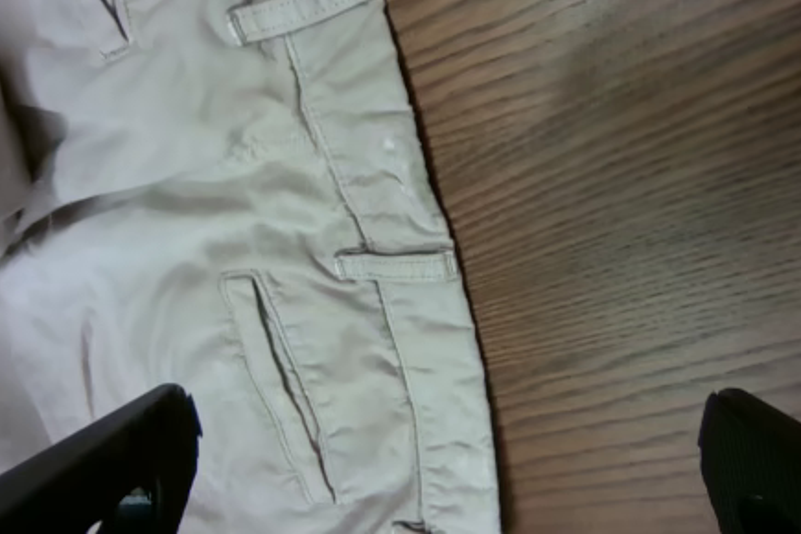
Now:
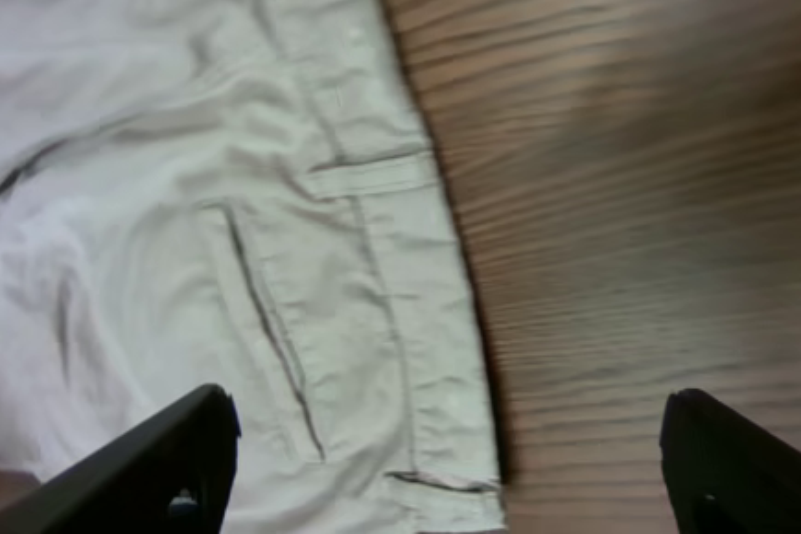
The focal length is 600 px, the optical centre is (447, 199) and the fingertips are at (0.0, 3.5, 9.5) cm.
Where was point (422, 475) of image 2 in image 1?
[428, 526]
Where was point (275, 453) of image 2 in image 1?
[289, 493]
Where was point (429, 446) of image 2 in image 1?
[437, 501]
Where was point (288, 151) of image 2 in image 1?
[313, 231]
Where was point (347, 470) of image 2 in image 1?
[356, 512]
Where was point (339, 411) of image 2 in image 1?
[351, 461]
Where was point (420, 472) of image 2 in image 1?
[427, 523]
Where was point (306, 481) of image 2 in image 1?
[318, 518]
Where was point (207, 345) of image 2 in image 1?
[227, 394]
